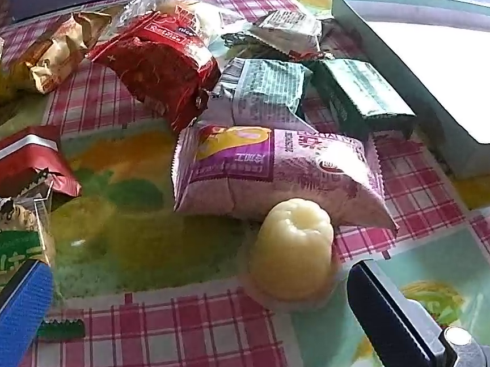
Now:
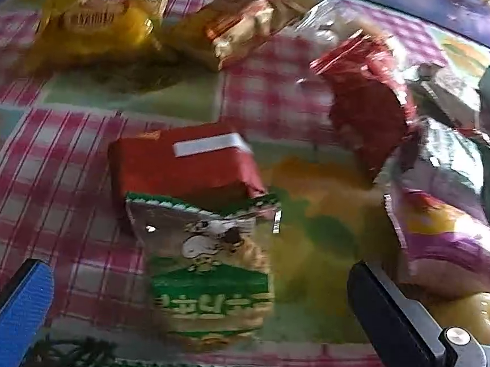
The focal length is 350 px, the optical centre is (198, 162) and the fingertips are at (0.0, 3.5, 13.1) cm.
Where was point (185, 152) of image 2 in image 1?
out of view
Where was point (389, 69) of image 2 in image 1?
[172, 31]
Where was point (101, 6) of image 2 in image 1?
out of view
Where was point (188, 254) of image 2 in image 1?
out of view
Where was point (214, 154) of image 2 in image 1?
[14, 154]
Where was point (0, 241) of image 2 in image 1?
out of view
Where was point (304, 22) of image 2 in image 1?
[113, 24]
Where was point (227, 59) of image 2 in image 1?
[50, 80]
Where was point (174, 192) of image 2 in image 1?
out of view
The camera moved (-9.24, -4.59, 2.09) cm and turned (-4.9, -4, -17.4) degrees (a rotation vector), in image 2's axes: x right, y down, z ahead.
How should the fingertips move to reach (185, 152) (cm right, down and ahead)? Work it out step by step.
In image 1: out of view, so can't triangulate
Depth ≈ 16.4 cm
Right of the camera = (x - centre x) · depth / focal length = (185 - 198) · 16.4 / 350 = -0.6 cm
Down from the camera = (y - centre y) · depth / focal length = (152 - 162) · 16.4 / 350 = -0.5 cm
From the fingertips = (right, down, depth) - fingertips = (-0.6, -0.5, 16.4) - (0.0, 3.5, 13.1) = (-0.6, -4.0, 3.3) cm
Between the fingers? no
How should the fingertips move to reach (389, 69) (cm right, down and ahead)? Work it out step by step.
In image 1: (172, 31)
Lens distortion: too large to triangulate
Depth ≈ 18.7 cm
Right of the camera ≈ 11.7 cm
Down from the camera ≈ -5.7 cm
From the fingertips = (right, down, depth) - fingertips = (11.7, -5.7, 18.7) - (0.0, 3.5, 13.1) = (11.7, -9.2, 5.6) cm
Between the fingers? no
